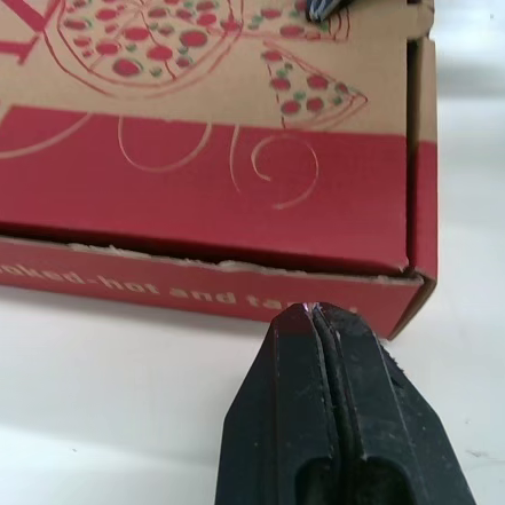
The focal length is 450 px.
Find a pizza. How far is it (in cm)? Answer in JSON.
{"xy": [131, 48], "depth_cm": 16.0}
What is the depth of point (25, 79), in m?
0.15
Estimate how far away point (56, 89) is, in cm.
14.9
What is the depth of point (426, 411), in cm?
6.4
